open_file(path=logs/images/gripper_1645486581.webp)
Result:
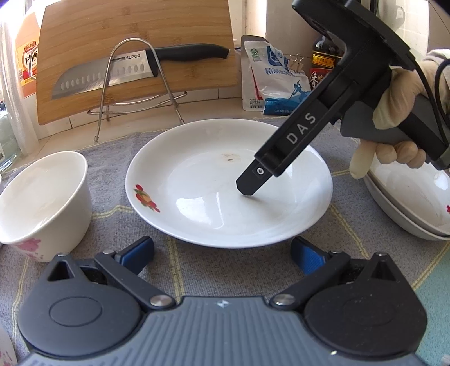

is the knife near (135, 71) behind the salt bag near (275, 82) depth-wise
no
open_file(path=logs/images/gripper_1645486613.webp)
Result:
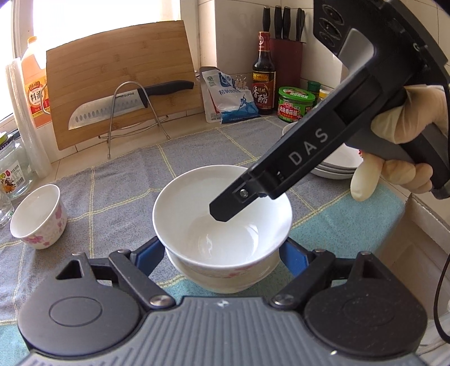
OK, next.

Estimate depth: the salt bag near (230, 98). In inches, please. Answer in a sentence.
The depth of the salt bag near (230, 98) is 20.8 inches.
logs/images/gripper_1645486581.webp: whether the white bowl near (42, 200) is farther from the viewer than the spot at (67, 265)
yes
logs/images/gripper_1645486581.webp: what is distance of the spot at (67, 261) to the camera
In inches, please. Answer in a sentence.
The spot at (67, 261) is at a depth of 2.9 inches.
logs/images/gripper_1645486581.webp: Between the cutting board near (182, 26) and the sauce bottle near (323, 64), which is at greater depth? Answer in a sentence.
Ranking the cutting board near (182, 26) and the sauce bottle near (323, 64) by depth, the farther comes out as the sauce bottle.
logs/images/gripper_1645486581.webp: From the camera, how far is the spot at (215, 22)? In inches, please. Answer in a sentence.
Seen from the camera, the spot at (215, 22) lies at a depth of 11.3 inches.
